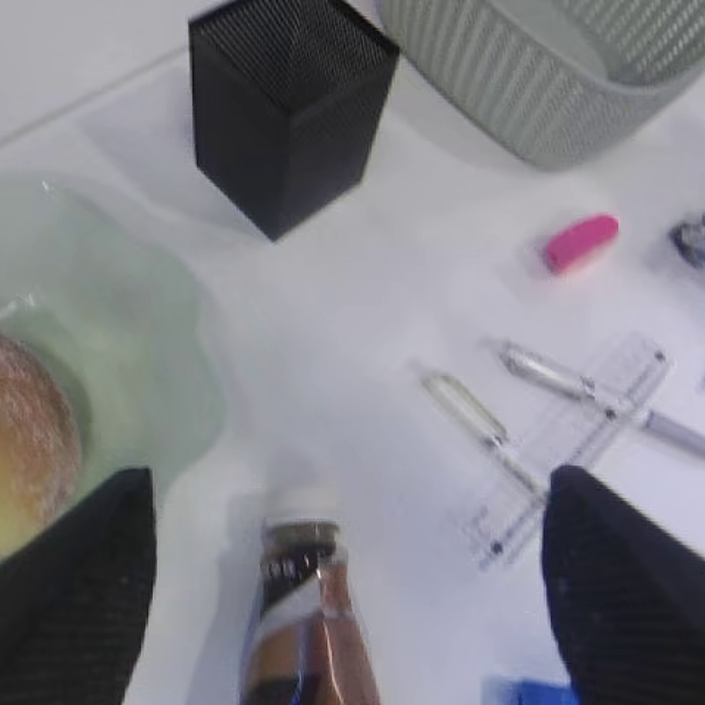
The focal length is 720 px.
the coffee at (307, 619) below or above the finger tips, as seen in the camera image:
below
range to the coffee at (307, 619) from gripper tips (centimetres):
18.9
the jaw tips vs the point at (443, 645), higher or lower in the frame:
higher
